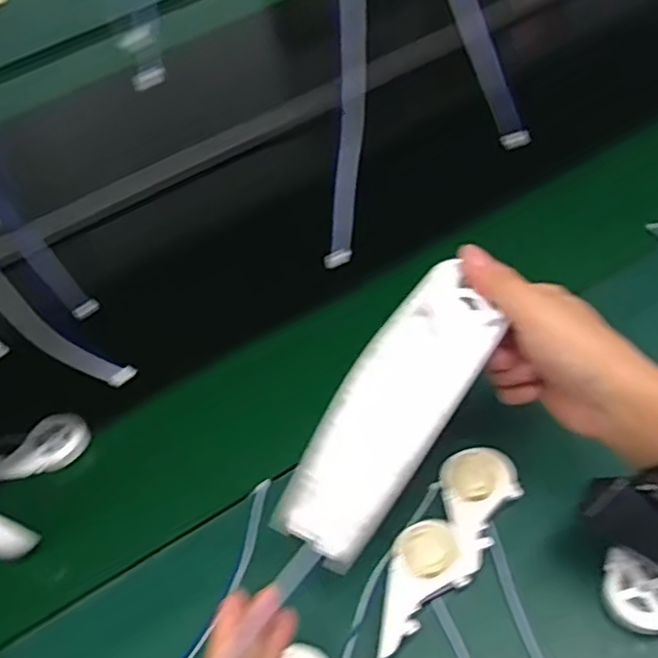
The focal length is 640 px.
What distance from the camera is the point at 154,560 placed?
1.393ft

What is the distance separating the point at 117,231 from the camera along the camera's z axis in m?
0.493

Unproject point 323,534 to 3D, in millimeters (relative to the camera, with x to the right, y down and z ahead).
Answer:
(-3, 117, 344)

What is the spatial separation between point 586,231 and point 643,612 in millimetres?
660

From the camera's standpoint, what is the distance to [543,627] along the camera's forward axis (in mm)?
366

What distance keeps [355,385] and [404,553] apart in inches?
4.99

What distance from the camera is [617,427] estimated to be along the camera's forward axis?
0.349 m

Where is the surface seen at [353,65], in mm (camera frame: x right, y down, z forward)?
(8, -93, 247)

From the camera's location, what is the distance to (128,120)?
10.36 inches

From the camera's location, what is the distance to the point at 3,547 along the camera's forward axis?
0.429 meters

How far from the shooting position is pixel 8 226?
25.2 centimetres

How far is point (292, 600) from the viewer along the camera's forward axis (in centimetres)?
38.9

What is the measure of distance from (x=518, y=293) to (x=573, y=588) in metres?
0.185

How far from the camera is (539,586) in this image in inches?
15.07

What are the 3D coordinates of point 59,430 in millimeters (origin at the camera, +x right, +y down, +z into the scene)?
(-217, 86, 504)
